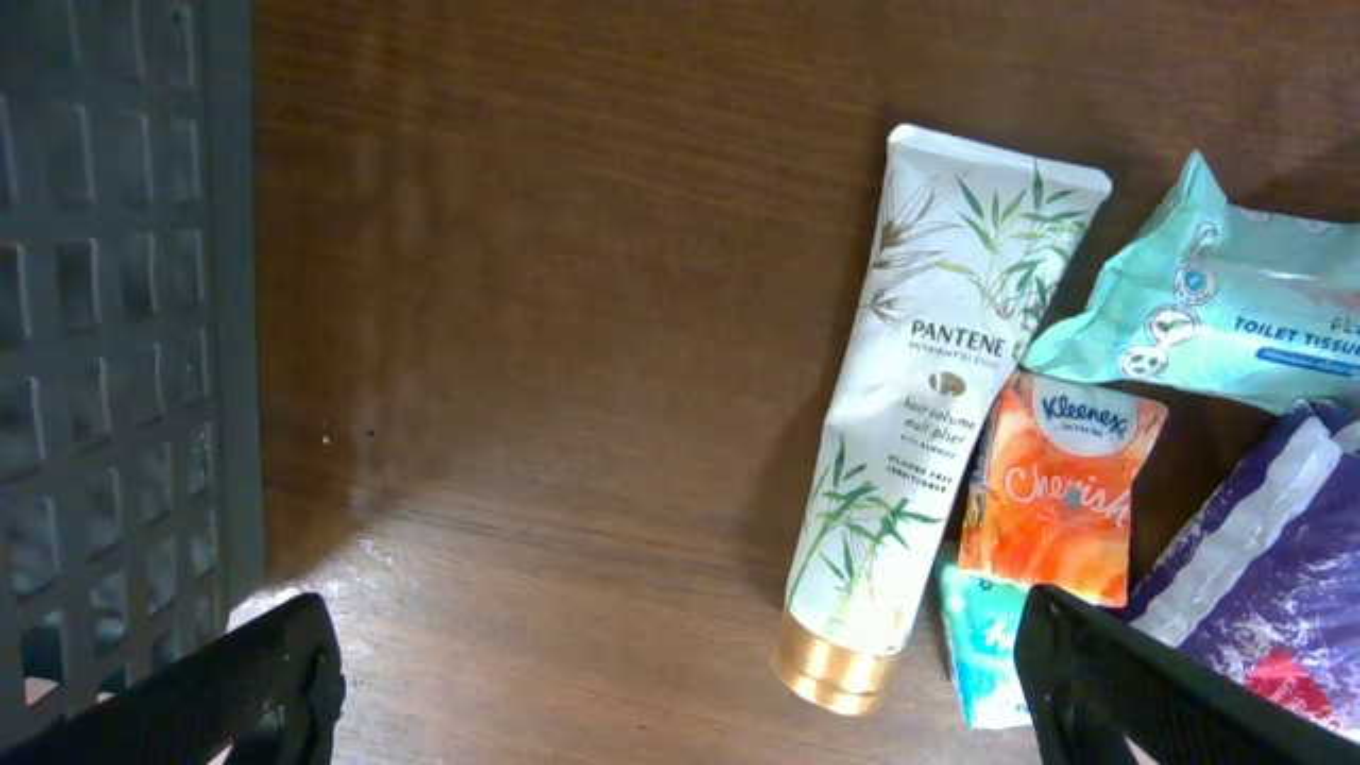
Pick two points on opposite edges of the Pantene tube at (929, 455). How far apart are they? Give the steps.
True size ≈ 21.1 cm
Opposite edges: (869, 711), (1003, 150)
Size in pixels = √((1003 - 869)² + (711 - 150)²) = 577 px
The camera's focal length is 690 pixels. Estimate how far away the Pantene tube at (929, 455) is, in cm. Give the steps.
Depth = focal length · true size / size in pixels = 690 · 21.1 / 577 = 25.2 cm
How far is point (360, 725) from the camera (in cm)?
35.2
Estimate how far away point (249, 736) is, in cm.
8.1
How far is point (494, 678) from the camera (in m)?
0.334
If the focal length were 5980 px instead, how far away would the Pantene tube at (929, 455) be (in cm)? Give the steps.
Depth = focal length · true size / size in pixels = 5980 · 21.1 / 577 = 218.7 cm
